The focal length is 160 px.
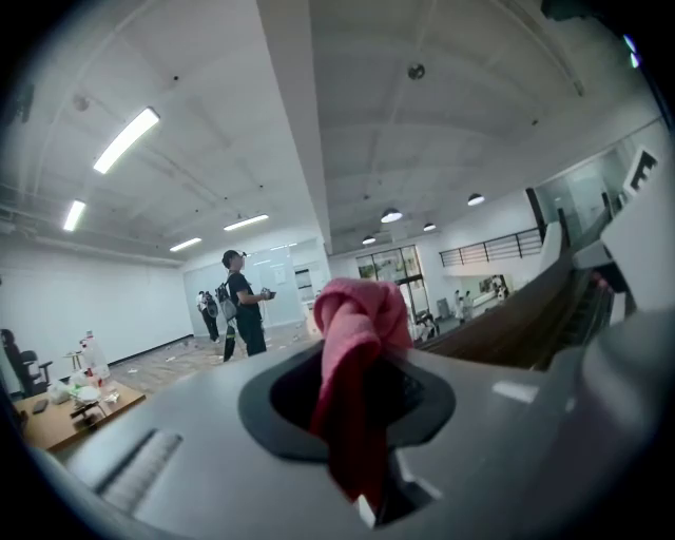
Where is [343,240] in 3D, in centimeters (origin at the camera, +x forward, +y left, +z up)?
(758.7, -21.5, 98.3)

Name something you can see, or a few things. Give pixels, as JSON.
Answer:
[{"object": "rail", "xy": [517, 328]}, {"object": "cloth", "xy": [357, 339]}, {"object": "person", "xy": [244, 302]}]

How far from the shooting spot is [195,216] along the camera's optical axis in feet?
11.570

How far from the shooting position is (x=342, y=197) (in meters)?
4.893

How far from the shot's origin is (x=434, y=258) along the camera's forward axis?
7917mm

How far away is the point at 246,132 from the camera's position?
6.332 feet

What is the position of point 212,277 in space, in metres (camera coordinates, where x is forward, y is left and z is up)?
(4.320, 4.080, -0.541)

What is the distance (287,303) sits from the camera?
14.407ft

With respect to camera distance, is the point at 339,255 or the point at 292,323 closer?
the point at 292,323

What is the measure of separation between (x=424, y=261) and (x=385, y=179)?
17.721 feet

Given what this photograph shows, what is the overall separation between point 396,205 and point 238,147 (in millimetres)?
5607

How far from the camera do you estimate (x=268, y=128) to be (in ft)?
6.594

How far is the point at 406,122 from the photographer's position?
2419 mm

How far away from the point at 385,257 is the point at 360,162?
540.8cm

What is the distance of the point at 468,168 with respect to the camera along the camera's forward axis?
12.605 ft

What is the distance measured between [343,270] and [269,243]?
3.925 meters

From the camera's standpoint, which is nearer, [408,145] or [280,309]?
[408,145]

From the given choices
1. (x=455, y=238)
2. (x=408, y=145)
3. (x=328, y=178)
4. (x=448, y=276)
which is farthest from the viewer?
(x=448, y=276)
